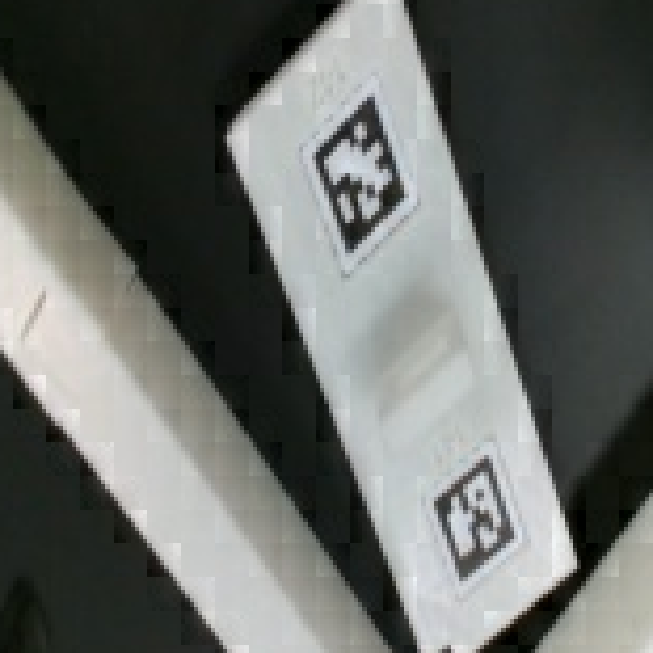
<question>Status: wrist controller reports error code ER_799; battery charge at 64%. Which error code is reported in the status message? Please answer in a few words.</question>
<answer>Error code ER_799</answer>
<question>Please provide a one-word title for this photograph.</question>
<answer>Markers</answer>
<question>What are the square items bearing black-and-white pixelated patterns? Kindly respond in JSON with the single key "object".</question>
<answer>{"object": "fiducial markers"}</answer>
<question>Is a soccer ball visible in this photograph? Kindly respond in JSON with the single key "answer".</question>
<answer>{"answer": "no"}</answer>
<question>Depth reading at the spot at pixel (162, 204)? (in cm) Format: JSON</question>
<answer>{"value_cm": 20.5}</answer>
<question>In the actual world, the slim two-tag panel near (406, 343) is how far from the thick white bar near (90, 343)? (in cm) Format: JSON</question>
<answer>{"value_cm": 8.9}</answer>
